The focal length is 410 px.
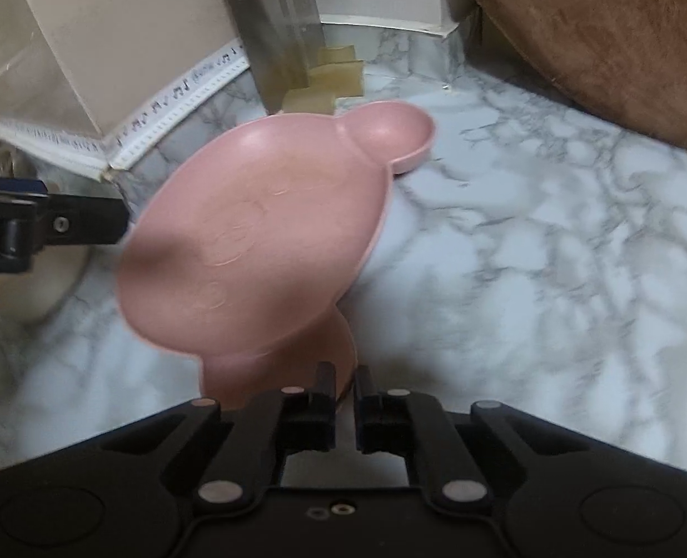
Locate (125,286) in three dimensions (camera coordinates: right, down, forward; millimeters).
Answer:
(-120, 4, 207)

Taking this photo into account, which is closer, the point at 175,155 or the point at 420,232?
the point at 420,232

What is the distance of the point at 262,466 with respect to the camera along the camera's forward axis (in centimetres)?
6.5

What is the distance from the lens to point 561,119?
0.977ft

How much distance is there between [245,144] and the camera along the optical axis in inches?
10.34

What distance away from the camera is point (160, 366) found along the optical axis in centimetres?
21.7

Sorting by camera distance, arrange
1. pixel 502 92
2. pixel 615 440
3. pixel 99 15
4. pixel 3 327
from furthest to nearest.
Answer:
1. pixel 502 92
2. pixel 3 327
3. pixel 99 15
4. pixel 615 440

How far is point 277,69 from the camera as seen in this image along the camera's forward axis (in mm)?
329

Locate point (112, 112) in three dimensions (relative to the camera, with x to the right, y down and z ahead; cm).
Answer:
(-16.3, -11.7, 24.2)

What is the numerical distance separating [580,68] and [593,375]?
243 mm

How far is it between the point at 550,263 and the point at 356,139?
0.497 feet

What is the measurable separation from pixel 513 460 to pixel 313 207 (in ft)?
0.62

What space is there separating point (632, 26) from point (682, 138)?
0.11 metres

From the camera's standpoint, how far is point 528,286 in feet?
0.71

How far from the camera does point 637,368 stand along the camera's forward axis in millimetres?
176

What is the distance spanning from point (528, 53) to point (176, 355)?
0.34 meters

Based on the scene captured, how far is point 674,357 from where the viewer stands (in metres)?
0.17

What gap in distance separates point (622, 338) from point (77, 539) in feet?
0.79

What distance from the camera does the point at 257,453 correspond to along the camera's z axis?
0.07 m

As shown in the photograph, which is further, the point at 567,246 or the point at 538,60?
the point at 538,60

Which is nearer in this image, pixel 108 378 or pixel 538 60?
pixel 108 378

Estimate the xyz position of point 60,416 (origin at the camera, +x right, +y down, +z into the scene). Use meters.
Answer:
(-0.183, 0.089, 0.210)

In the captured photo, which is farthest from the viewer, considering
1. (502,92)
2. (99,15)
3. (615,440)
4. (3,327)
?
(502,92)
